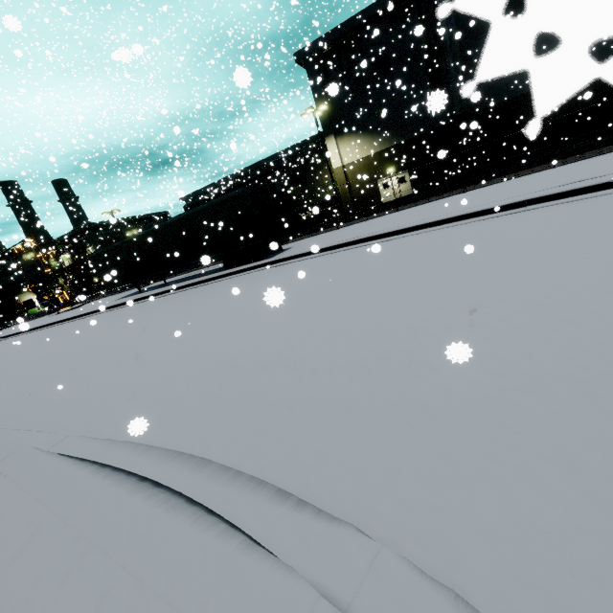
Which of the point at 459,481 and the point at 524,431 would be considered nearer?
the point at 459,481

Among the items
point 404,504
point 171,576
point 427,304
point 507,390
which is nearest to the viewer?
point 171,576

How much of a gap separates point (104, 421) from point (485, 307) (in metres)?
5.29

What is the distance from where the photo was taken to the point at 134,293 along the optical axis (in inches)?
936

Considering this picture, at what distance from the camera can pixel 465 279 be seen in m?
4.96

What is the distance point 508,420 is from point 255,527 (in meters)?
1.84

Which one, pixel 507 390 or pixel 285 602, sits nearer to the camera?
pixel 285 602

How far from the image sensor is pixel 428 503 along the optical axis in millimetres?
1786

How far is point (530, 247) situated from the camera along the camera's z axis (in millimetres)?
5395

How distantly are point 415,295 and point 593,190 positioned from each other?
21.4 ft

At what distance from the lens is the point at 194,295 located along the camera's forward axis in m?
13.8

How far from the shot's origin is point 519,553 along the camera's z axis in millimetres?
1445

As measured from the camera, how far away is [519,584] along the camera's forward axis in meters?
1.34

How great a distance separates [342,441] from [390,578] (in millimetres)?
1066

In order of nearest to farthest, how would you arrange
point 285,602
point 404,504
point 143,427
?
point 285,602
point 404,504
point 143,427

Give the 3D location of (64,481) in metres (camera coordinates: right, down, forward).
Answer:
(-2.09, 1.51, 2.65)

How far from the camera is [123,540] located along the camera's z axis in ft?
6.10

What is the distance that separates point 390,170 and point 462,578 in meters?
33.3

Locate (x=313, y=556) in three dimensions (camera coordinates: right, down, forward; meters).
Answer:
(0.04, 1.34, 1.64)

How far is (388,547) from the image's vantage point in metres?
1.64

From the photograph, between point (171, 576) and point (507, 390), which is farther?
point (507, 390)

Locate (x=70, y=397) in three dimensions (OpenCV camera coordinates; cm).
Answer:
(-444, 172, 576)

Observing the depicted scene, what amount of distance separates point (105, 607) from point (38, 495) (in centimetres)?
164
